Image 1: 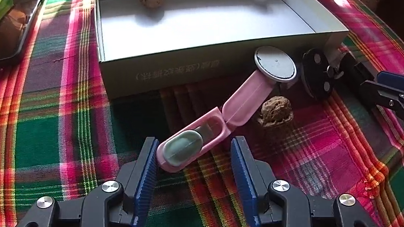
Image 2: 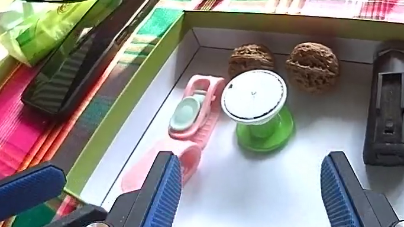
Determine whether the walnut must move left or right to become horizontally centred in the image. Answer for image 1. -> left
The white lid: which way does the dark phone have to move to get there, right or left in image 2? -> right
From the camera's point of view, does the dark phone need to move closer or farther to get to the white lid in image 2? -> closer
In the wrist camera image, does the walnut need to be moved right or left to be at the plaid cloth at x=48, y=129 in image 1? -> left
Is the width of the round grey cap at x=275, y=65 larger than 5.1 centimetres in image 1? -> No.
